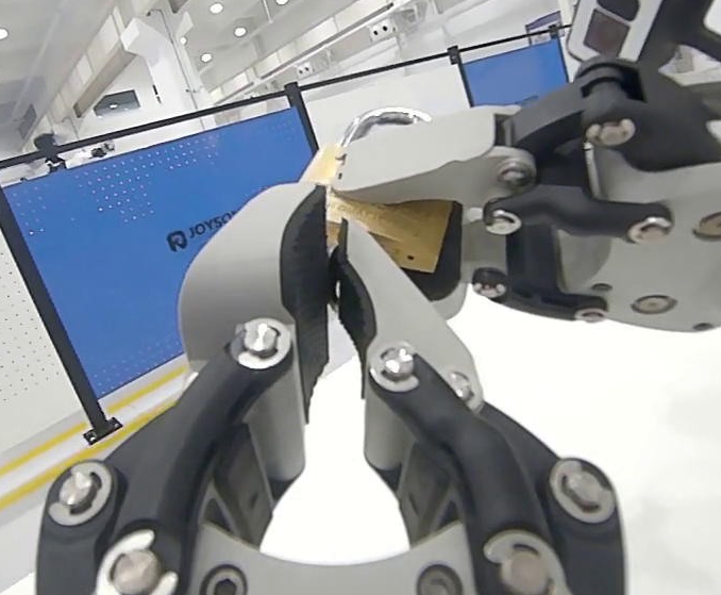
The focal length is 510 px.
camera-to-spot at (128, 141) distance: 2.187 m
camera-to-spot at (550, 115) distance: 0.117 m
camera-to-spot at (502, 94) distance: 3.705 m
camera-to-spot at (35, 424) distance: 1.975 m
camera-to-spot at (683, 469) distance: 0.353 m
